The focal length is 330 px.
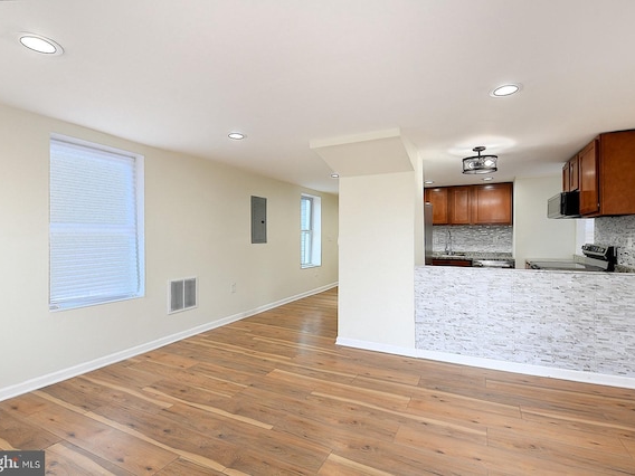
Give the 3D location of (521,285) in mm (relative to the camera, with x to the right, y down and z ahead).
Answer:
(1959, 455, 3096)

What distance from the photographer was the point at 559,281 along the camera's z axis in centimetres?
296

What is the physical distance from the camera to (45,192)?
9.28ft

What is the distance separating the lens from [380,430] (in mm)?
2152

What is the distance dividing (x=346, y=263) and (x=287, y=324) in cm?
146

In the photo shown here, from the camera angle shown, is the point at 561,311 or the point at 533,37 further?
the point at 561,311

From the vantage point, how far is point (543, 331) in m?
3.00

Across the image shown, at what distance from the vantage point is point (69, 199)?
3.09 meters

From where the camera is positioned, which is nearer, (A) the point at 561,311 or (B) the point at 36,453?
(B) the point at 36,453

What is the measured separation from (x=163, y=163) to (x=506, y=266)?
5.21 m

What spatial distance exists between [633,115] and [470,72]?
1742mm

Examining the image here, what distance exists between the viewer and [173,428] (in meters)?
2.20

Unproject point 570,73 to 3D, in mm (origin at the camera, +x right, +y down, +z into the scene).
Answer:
(1518, -987, 1926)

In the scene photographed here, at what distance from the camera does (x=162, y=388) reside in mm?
2785

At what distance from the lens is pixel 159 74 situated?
2.04 meters

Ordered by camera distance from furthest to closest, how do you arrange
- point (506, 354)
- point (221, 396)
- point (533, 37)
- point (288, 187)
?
point (288, 187), point (506, 354), point (221, 396), point (533, 37)

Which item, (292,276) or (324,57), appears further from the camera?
(292,276)

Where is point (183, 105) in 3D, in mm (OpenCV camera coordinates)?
(-1015, -1010, 2526)

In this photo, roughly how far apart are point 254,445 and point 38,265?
2.32 metres

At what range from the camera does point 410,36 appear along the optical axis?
1.61 m

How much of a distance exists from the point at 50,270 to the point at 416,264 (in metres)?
3.54

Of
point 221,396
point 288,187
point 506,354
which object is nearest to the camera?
point 221,396

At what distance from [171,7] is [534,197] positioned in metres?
5.90
